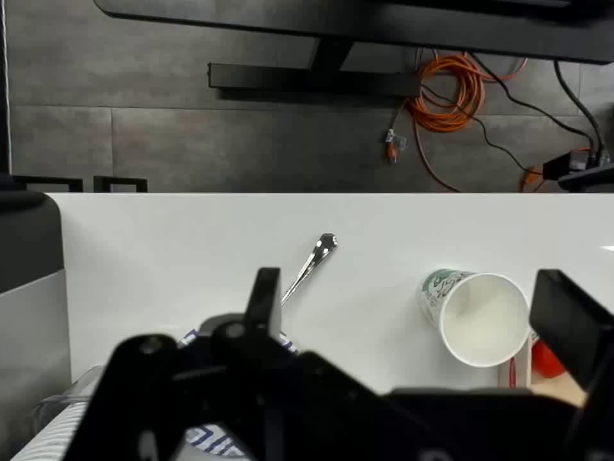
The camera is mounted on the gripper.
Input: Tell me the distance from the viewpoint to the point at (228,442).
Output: roughly 50.6 cm
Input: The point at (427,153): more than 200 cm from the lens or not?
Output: no
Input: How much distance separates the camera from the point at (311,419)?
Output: roughly 8.2 cm
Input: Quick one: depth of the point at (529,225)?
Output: roughly 54.3 cm
